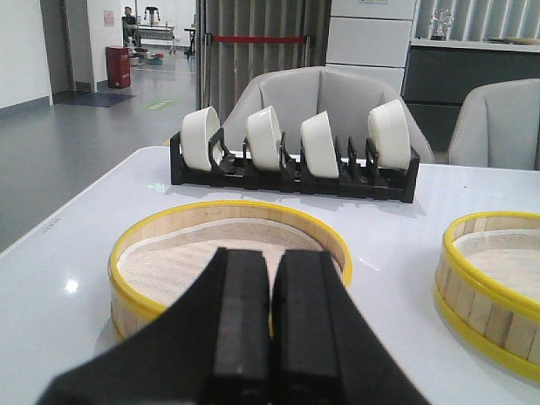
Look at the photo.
How much further from the lens than the spot at pixel (455, 303) is the spot at pixel (252, 117)?
=> roughly 32.1 cm
Need depth of the spot at pixel (171, 175) from the camera.
=> roughly 72.1 cm
Check if the spot at pixel (270, 239) is closer to camera than the spot at pixel (453, 144).
=> yes
Of the spot at pixel (506, 213) and the spot at pixel (379, 388), which has the smaller depth?
=> the spot at pixel (379, 388)
